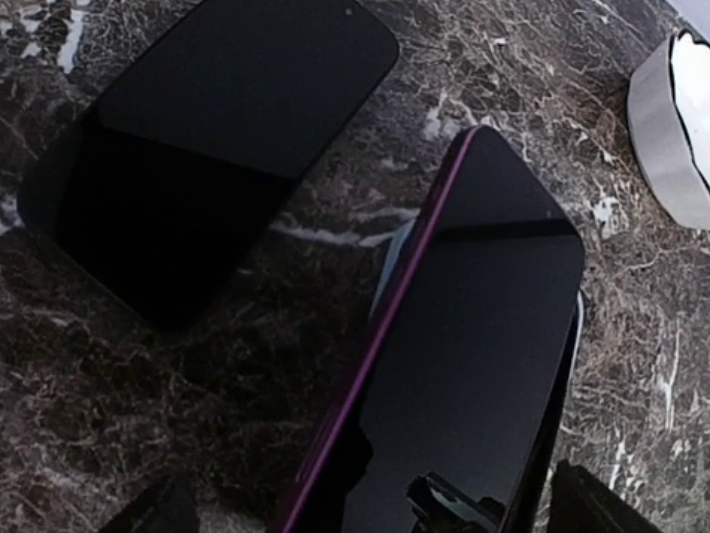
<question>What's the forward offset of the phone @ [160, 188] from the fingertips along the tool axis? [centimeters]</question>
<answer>8.1 centimeters from the fingertips.</answer>
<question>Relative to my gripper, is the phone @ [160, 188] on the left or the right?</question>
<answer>Left.</answer>
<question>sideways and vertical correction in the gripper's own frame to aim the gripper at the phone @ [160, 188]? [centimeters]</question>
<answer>You'd move 6.6 centimeters to the left and 3.8 centimeters up.</answer>
